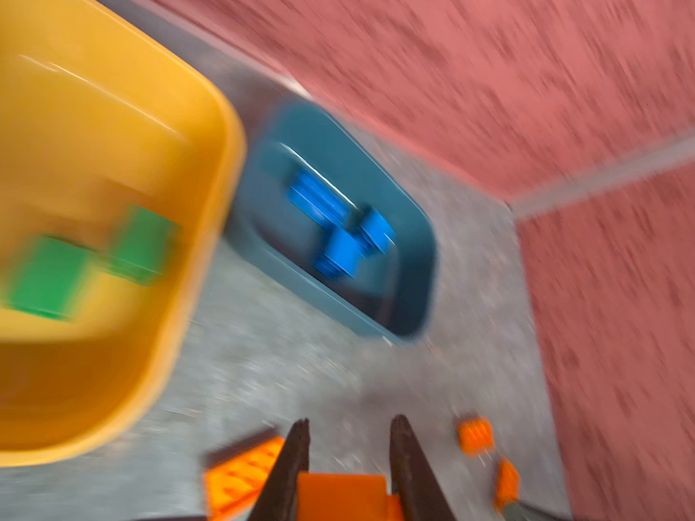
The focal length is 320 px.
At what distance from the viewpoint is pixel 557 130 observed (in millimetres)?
541

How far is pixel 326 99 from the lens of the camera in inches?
17.91

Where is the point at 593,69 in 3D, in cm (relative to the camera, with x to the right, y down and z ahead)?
(32.7, -23.8, 42.2)

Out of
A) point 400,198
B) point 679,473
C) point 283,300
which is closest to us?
point 283,300

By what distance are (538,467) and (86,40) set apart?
0.775 metres

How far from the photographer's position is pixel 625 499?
0.597m

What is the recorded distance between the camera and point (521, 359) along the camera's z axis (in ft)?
2.017

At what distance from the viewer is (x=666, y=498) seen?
21.93 inches

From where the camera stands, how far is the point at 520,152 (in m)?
0.597

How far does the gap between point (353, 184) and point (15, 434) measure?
1.075 feet

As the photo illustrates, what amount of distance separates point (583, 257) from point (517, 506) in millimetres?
621

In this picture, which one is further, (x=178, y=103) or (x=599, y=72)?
(x=599, y=72)

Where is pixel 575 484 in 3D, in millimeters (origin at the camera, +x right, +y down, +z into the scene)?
(459, 420, 656)

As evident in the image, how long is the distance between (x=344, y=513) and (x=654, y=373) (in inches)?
30.40

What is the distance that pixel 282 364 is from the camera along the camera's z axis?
0.306m

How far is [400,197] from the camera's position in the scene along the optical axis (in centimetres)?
38.5

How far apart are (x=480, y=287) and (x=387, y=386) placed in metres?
0.290

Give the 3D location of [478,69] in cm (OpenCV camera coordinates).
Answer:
(17.1, -23.2, 41.4)

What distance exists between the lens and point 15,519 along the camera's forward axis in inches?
7.21

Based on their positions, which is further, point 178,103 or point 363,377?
point 363,377

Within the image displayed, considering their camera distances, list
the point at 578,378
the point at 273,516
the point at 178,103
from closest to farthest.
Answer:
the point at 273,516, the point at 178,103, the point at 578,378

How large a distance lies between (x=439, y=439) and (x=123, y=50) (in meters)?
0.491

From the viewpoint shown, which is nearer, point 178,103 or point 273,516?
point 273,516
